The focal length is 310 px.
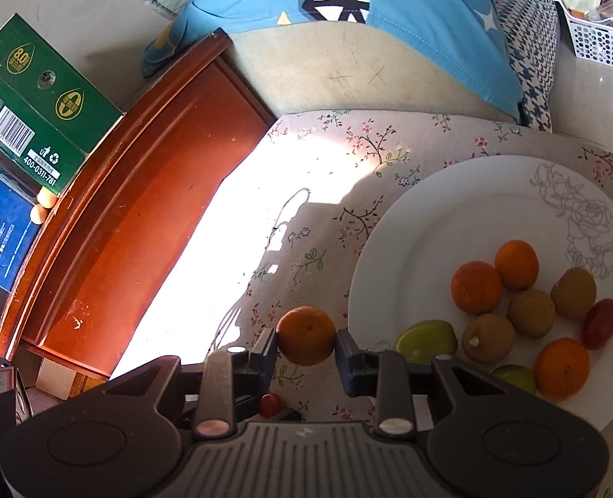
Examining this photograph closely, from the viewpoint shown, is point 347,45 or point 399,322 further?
point 347,45

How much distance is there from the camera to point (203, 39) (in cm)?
30.5

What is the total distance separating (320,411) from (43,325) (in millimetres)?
341

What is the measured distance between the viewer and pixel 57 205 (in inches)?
10.24

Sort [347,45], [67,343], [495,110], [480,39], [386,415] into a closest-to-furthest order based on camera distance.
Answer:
[386,415]
[480,39]
[495,110]
[347,45]
[67,343]

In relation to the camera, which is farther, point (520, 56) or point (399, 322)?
point (520, 56)

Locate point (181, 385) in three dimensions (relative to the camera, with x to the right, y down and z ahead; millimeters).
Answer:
(-37, 40, 80)

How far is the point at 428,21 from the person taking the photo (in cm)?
17.6

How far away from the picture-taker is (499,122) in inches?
8.48

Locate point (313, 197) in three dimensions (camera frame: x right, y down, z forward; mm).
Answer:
(7, -49, 296)

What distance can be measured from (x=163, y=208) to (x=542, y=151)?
401 millimetres

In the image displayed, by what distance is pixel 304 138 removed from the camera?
0.35 meters

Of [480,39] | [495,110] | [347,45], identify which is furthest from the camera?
[347,45]

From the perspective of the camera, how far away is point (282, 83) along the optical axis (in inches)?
14.02

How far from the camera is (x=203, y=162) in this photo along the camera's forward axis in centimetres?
37.6

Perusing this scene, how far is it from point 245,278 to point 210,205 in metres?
0.15

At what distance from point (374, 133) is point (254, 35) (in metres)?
0.18

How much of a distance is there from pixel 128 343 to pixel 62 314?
0.345 feet

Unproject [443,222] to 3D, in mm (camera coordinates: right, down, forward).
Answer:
(96, -19, 203)

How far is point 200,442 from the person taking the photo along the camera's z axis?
0.05 metres

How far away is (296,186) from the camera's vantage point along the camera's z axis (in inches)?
12.55

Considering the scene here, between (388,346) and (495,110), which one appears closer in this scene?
(388,346)

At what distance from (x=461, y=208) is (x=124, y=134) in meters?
0.33
